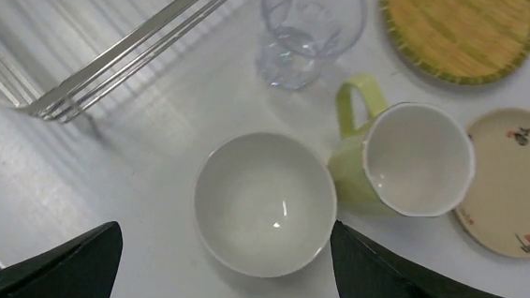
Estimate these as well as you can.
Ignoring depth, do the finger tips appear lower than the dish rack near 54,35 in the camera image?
Yep.
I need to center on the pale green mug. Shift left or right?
Should be right.
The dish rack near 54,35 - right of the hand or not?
Nope.
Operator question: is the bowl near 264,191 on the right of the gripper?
Yep.
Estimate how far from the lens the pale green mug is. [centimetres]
About 30.8 centimetres.
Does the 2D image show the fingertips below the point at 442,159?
Yep.
